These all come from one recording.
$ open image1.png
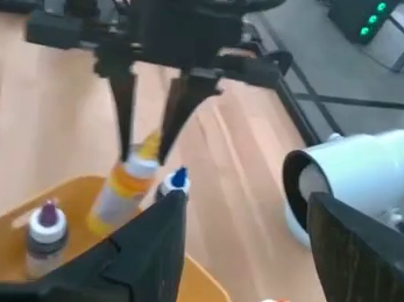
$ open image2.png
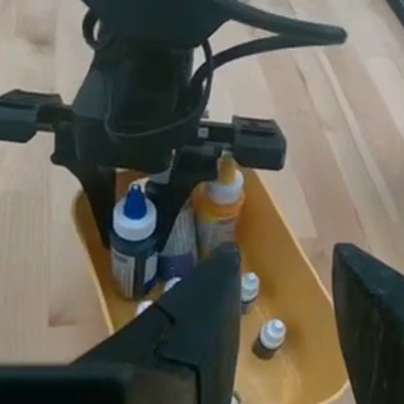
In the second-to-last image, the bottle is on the left.
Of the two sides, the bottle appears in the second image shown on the left.
